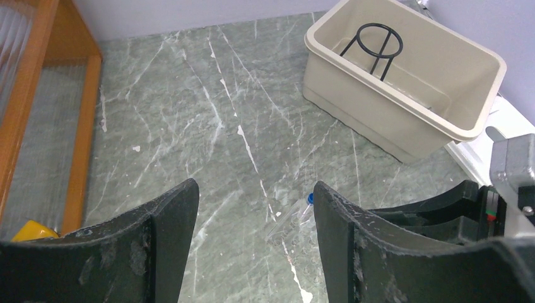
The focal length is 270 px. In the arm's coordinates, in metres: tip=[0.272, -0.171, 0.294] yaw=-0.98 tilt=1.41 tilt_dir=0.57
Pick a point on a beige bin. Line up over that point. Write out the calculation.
Beige bin: at (420, 110)
Spot straight below the gripper: (237, 261)
Error right in the picture: about 0.235 m
Error up in the picture: about 0.182 m
Picture right, in the arm's axes = (cos(yaw), sin(yaw)) = (cos(-0.98), sin(-0.98)) = (0.557, -0.830)
Picture up, in the arm's axes = (-sin(yaw), cos(yaw)) = (0.830, 0.557)
Move = error right * picture right + error up * picture up = 0.235 * (0.557, -0.830) + 0.182 * (0.830, 0.557) = (0.282, -0.094) m
Goal = tip + move = (0.272, -0.171) + (0.282, -0.094) = (0.554, -0.265) m
Distance to move = sqrt(0.282^2 + (-0.094)^2) = 0.297 m
Lined up already (within 0.02 m)? 0.297 >= 0.02, so no
